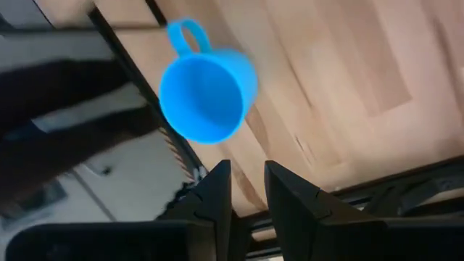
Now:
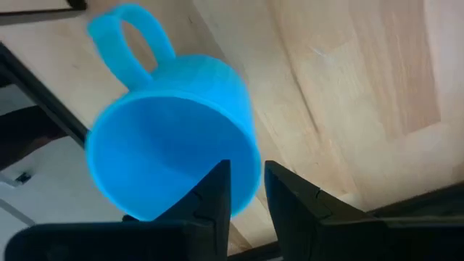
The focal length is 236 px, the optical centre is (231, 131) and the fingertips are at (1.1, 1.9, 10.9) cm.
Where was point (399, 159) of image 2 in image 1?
[382, 135]
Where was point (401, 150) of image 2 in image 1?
[382, 126]
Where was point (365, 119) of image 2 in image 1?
[347, 99]
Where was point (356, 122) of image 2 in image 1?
[341, 101]
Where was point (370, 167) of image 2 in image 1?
[359, 141]
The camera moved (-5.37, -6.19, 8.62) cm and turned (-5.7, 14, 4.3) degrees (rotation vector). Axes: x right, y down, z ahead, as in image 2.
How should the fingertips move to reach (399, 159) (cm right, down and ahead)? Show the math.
Match in image 1: (382, 135)
Lens distortion: small
With the camera's turn undone = (382, 135) rotated by (5.7, -14, -4.3) degrees = (310, 104)
Disparity in x = 310 - 399 = -89 px
Pixels from centre = 310 - 231 = 79 px
Depth = (focal length * move right - pixels from centre * move ahead) / disparity = (236 * (-5.37) - 79 * 8.62) / (-89) = (-1267.32 - 680.98) / (-89) = -1948.3 / (-89) = 21.9 cm
Right of the camera ≈ 15.8 cm
Down from the camera ≈ 2.7 cm
From the fingertips = (right, down, depth) - fingertips = (15.8, 2.7, 21.9) - (1.1, 1.9, 10.9) = (14.7, 0.8, 11.0) cm
Between the fingers? no
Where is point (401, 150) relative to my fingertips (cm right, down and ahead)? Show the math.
Match in image 1: (382, 126)
Lens distortion: small
With the camera's turn undone = (382, 126) rotated by (5.7, -14, -4.3) degrees = (310, 96)
Disparity in x = 310 - 401 = -91 px
Pixels from centre = 310 - 231 = 79 px
Depth = (focal length * move right - pixels from centre * move ahead) / disparity = (236 * (-5.37) - 79 * 8.62) / (-91) = (-1267.32 - 680.98) / (-91) = -1948.3 / (-91) = 21.4 cm
Right of the camera ≈ 15.6 cm
Down from the camera ≈ 1.8 cm
From the fingertips = (right, down, depth) - fingertips = (15.6, 1.8, 21.4) - (1.1, 1.9, 10.9) = (14.5, -0.1, 10.5) cm
Between the fingers? no
